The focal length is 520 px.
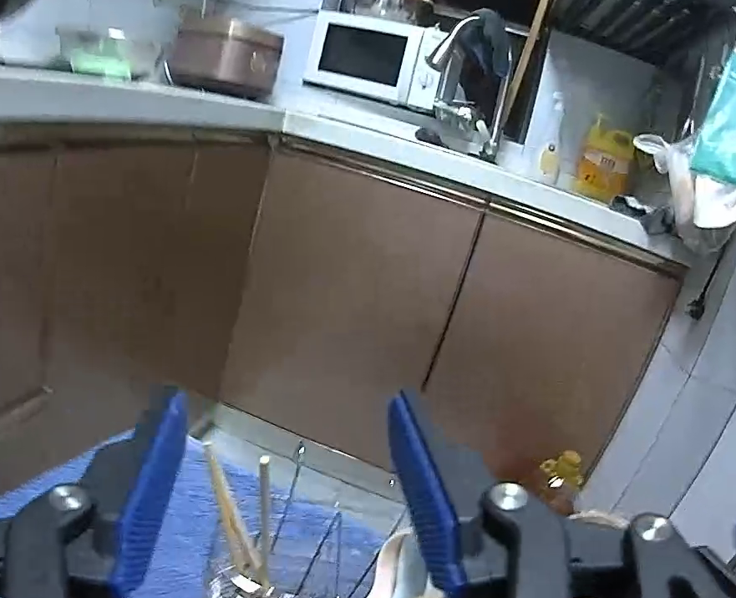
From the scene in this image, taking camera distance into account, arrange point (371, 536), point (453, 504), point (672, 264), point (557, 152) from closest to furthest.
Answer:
point (453, 504)
point (371, 536)
point (672, 264)
point (557, 152)

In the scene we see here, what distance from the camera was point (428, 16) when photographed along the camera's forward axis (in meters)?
1.471

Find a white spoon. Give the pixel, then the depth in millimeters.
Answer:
[393, 571], 289 millimeters

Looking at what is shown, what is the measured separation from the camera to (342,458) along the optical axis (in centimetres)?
118.2

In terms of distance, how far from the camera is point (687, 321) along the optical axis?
2.789ft

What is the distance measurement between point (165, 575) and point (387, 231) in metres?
0.785

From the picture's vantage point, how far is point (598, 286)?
95.2 cm

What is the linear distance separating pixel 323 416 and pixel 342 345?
0.188m

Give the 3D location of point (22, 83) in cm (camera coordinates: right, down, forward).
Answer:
(-30.9, -19.5, 35.7)

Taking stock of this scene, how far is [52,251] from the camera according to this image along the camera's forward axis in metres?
0.496

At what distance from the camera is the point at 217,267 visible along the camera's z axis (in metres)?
0.953

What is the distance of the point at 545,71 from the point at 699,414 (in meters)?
1.029

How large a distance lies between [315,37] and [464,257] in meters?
0.916

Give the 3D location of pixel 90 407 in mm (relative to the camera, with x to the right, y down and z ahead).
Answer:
(-408, 170, 675)

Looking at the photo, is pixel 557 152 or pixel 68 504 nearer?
pixel 68 504

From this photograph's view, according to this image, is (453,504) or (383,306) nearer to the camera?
(453,504)

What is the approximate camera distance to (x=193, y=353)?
979mm

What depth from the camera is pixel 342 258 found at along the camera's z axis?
1050 mm
